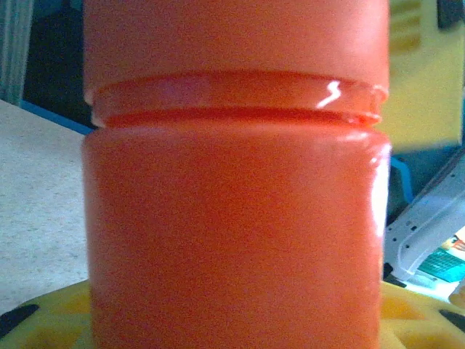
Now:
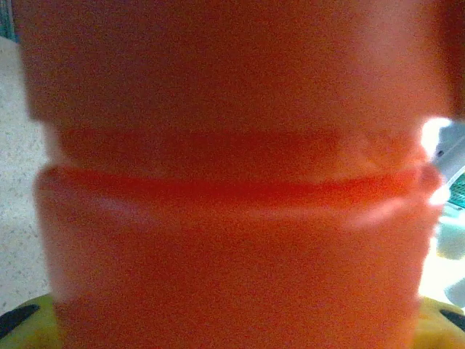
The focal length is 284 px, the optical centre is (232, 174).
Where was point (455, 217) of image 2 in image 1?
[431, 287]
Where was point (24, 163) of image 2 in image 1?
[15, 225]
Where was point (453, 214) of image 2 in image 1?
[428, 283]
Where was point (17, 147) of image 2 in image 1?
[10, 209]
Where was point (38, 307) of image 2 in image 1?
on the gripper
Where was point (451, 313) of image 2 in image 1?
on the gripper
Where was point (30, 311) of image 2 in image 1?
on the gripper
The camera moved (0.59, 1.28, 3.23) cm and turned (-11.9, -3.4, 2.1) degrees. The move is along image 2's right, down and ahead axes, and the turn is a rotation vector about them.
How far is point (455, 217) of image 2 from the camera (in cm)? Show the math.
Match in image 1: (431, 287)
Lens distortion: small
With the camera's turn undone = (431, 287) rotated by (11.9, 3.4, -2.1) degrees = (448, 219)
Disparity in x = 448 - 455 = -7 px, too small to triangulate
Depth ≈ 72.9 cm
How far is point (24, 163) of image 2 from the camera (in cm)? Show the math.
Match in image 1: (15, 225)
Lens distortion: small
With the camera's turn undone = (15, 225) rotated by (11.9, 3.4, -2.1) degrees = (45, 172)
Disparity in x = 45 - 24 = 21 px
Pixels from centre = 45 - 232 = -187 px
Depth = (focal length × move right - pixels from centre × move ahead) / disparity = (284 × 0.59 - (-187) × 3.23) / 21 = (167.56 - (-604.01)) / 21 = 771.57 / 21 = 36.7 cm
